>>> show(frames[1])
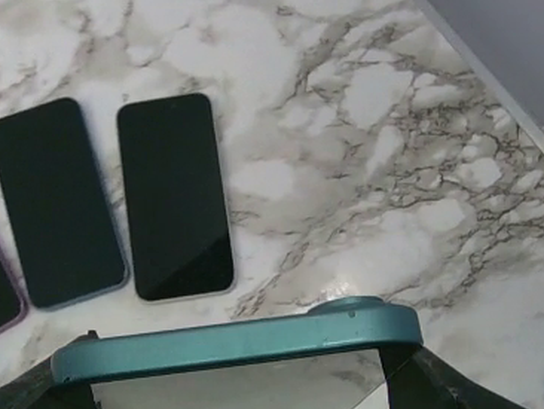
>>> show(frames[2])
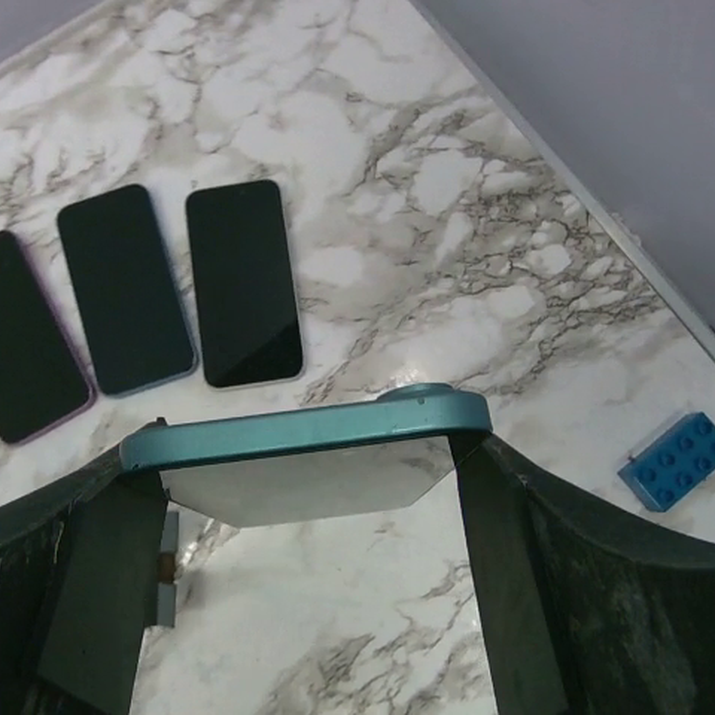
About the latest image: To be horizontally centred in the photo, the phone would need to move right.
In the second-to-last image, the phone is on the left.
